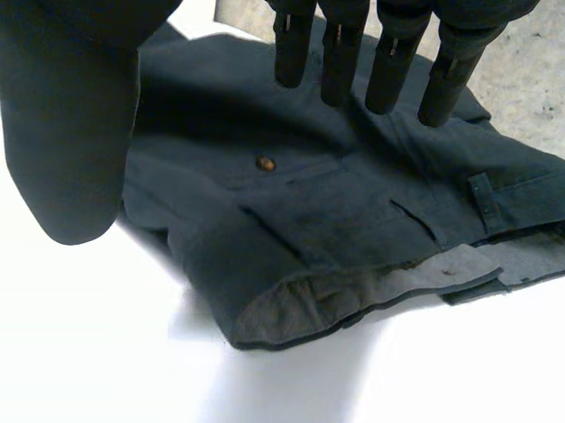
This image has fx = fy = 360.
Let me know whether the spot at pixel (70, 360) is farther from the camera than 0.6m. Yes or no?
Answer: No.
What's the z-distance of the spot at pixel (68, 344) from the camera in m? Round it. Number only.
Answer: 0.24
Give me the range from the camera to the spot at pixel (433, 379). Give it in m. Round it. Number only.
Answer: 0.27
